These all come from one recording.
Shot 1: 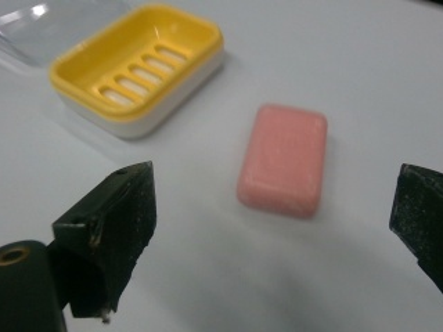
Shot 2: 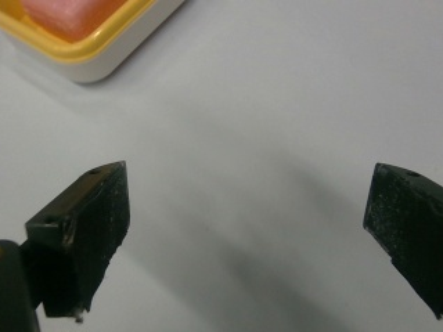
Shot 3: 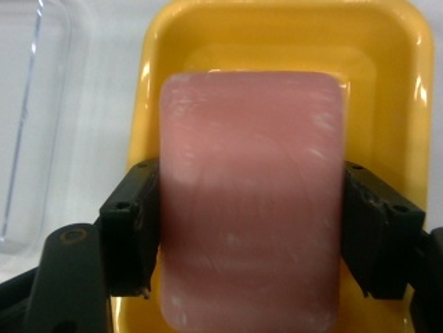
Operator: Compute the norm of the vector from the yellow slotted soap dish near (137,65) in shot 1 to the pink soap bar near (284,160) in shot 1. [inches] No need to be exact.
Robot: 7
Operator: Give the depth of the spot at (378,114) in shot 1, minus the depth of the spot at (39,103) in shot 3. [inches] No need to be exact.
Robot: 4
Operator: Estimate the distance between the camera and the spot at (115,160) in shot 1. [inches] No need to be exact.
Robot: 9
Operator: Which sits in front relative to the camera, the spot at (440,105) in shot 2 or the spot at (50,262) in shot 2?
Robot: spot at (50,262) in shot 2
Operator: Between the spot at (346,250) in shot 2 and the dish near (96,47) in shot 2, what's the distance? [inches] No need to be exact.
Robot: 7
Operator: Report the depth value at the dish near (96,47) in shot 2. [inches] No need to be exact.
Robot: 7
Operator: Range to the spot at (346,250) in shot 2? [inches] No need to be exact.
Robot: 6
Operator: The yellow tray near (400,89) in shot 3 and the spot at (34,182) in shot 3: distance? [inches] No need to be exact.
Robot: 6
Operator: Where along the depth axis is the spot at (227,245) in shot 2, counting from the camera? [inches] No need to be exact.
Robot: 7
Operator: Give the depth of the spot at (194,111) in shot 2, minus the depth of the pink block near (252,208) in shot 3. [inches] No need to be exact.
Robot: 5
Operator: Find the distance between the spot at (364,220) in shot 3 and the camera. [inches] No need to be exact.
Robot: 3
